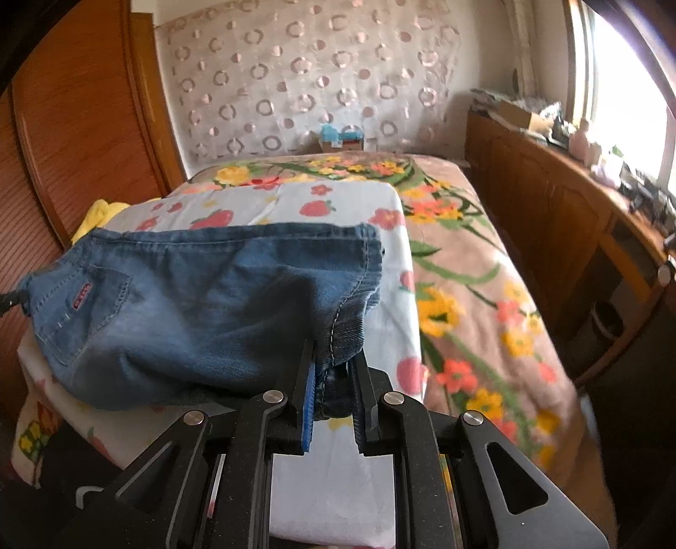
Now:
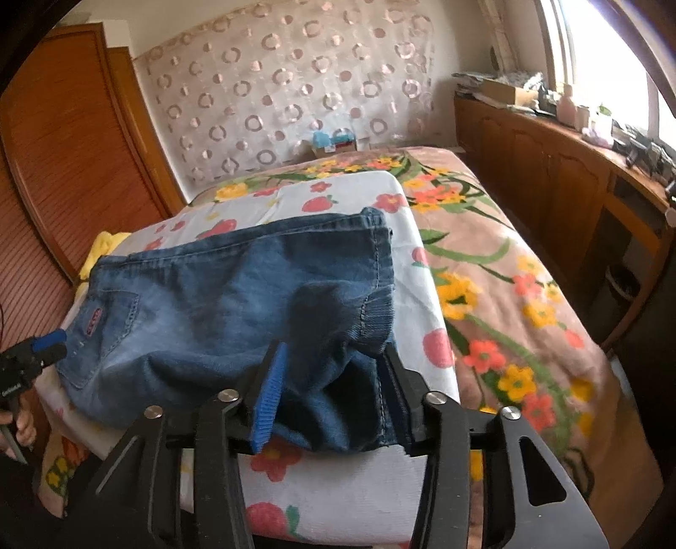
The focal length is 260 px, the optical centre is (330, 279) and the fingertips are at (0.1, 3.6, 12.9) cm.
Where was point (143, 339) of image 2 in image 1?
[130, 322]
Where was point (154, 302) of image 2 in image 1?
[145, 286]
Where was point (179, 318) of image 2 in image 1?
[167, 305]
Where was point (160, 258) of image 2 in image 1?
[154, 242]
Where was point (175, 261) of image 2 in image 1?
[169, 248]
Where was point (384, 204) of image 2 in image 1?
[381, 220]
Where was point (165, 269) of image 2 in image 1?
[158, 254]
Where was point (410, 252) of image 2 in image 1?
[398, 275]
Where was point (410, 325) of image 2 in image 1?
[387, 348]
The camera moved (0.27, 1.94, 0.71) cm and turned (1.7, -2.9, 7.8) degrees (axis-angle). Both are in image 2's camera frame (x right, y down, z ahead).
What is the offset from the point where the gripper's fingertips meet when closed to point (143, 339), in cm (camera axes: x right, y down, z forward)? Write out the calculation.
Same point in image 1: (130, 322)
Lens distortion: too large to triangulate
Depth ≈ 20.0 cm
Right of the camera ≈ -18.4 cm
Down from the camera ≈ 5.9 cm
From the fingertips = (right, down, depth) - fingertips = (-18.4, 5.9, 20.0) - (0.1, 3.6, 12.9) = (-18.5, 2.3, 7.1) cm
Between the fingers? no
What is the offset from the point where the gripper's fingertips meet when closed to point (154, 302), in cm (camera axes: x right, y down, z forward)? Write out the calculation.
Same point in image 1: (145, 286)
Lens distortion: too large to triangulate
Depth ≈ 24.8 cm
Right of the camera ≈ -20.2 cm
Down from the camera ≈ 2.7 cm
From the fingertips = (right, down, depth) - fingertips = (-20.2, 2.7, 24.8) - (0.1, 3.6, 12.9) = (-20.3, -0.9, 11.9) cm
Between the fingers? no
